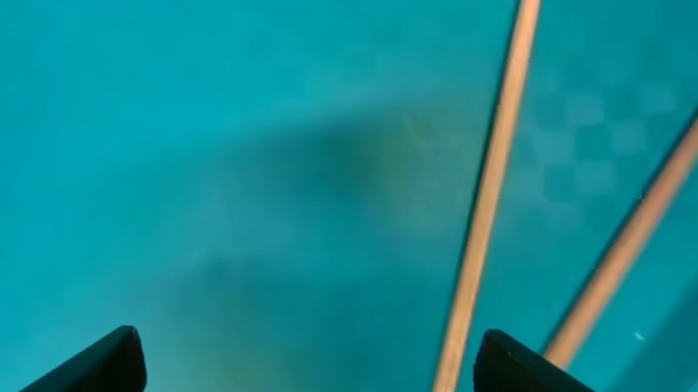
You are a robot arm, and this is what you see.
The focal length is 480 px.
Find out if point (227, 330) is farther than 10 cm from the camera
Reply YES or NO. YES
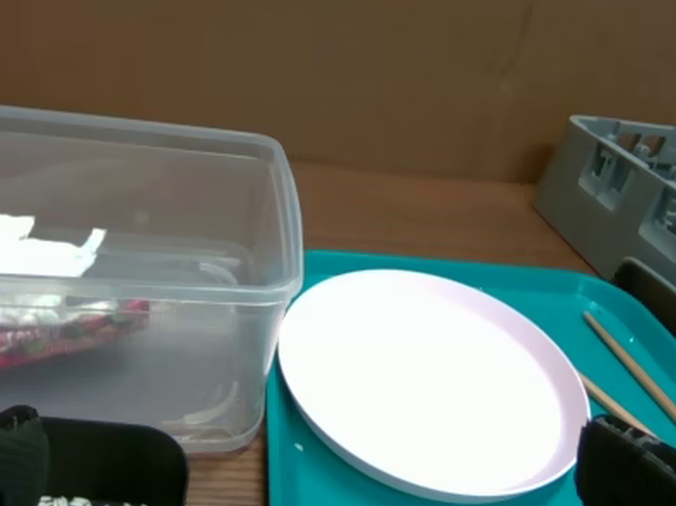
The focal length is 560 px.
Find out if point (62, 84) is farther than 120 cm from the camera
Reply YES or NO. NO
